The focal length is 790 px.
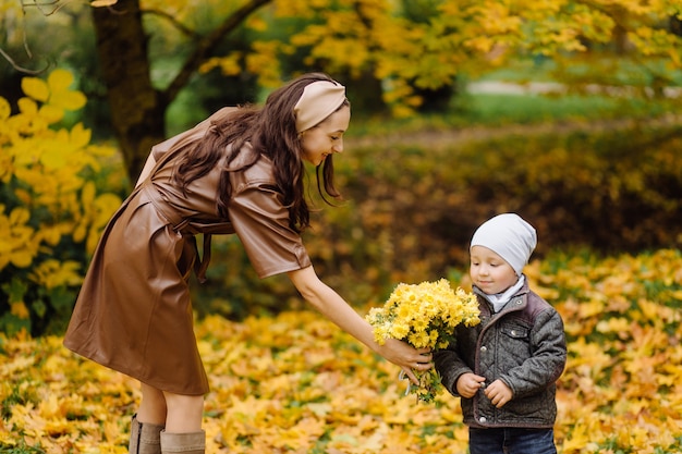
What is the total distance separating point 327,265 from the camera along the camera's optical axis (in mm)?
8086

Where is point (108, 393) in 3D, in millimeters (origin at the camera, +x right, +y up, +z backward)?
(-1211, -868, -4121)

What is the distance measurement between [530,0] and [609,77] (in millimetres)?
3687

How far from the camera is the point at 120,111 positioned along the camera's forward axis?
18.7ft

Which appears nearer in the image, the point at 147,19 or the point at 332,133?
the point at 332,133

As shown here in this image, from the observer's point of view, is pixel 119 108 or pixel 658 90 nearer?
pixel 119 108

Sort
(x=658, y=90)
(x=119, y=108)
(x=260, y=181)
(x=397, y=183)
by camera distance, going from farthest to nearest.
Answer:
1. (x=397, y=183)
2. (x=658, y=90)
3. (x=119, y=108)
4. (x=260, y=181)

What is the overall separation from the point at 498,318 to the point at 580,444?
1134 millimetres

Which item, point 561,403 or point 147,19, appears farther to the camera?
point 147,19

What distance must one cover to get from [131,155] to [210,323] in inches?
53.9

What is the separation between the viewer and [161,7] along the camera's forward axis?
21.9 feet

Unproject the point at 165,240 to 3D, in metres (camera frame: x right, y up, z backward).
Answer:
(-0.60, -0.04, -2.68)

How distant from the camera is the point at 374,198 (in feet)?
30.1

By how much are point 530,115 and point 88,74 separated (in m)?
7.79

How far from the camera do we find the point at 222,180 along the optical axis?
258 cm

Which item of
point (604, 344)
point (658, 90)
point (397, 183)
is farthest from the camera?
point (397, 183)

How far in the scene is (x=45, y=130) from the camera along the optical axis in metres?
4.09

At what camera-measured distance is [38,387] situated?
12.9ft

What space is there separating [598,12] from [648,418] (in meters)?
2.31

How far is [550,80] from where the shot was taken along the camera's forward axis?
344 inches

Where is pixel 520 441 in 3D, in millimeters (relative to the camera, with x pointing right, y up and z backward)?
(610, -730, -2693)

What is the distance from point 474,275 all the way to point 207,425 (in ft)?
5.81

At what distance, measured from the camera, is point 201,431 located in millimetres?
2838
